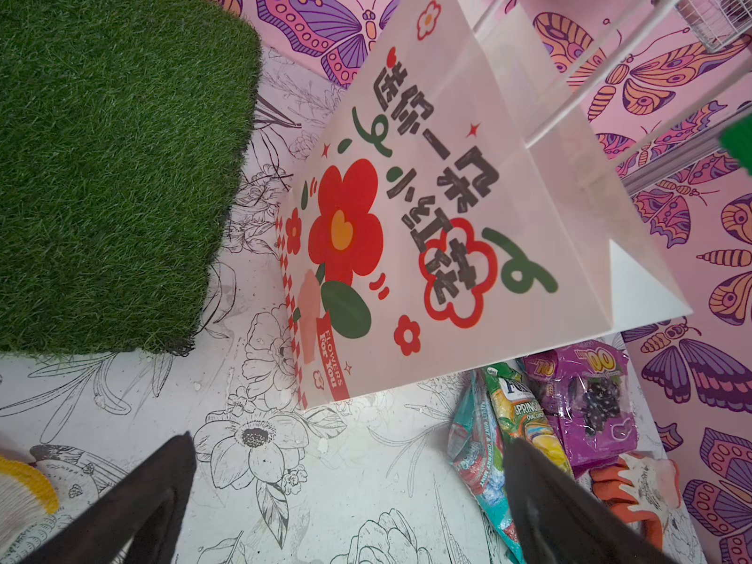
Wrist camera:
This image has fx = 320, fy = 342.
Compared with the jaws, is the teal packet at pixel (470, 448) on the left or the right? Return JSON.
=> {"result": "right"}
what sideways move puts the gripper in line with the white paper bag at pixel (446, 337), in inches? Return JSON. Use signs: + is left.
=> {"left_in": -2.0}
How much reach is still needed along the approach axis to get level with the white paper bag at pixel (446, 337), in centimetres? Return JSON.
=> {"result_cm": 7.0}
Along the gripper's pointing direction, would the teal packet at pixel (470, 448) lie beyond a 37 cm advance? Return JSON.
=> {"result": false}
